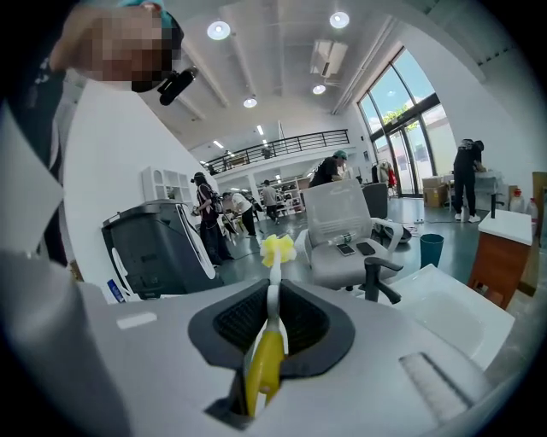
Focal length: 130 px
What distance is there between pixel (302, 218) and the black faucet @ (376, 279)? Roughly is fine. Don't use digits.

Four hundred thirty-nine centimetres.

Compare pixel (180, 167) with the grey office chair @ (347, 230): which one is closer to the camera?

The grey office chair @ (347, 230).

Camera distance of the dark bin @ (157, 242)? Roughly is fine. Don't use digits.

Sixty-three centimetres.

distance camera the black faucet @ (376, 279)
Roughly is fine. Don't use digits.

Twenty-seven centimetres.

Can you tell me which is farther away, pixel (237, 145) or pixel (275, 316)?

Pixel (237, 145).

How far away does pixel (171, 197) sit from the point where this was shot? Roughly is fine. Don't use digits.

One hundred ninety-six centimetres.

